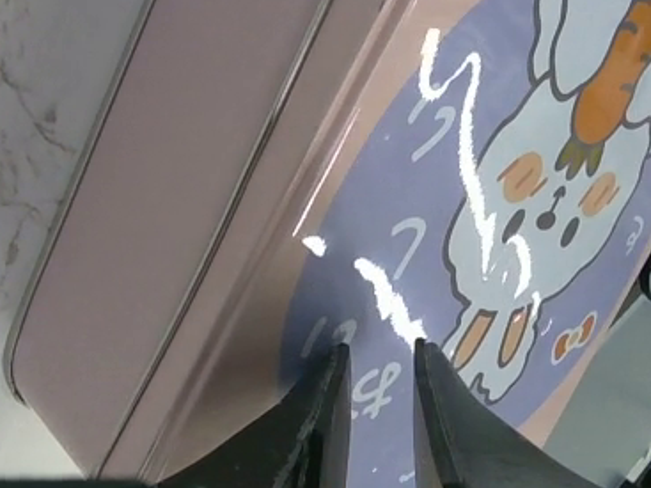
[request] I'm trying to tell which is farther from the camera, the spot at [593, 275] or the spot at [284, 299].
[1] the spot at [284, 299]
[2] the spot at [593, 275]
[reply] 2
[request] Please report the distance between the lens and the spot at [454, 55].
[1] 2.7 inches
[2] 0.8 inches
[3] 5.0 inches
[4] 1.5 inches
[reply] 3
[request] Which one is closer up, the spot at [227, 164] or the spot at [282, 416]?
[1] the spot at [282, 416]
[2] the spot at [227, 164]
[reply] 1
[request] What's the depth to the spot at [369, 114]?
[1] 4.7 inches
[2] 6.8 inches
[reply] 1
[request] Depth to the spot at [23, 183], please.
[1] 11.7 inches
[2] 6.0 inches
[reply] 2
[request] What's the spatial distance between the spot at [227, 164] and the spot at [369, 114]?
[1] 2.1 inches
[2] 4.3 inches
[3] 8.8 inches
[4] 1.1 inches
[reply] 4
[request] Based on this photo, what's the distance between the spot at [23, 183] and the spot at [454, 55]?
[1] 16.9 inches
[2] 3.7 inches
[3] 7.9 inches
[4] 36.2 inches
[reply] 2
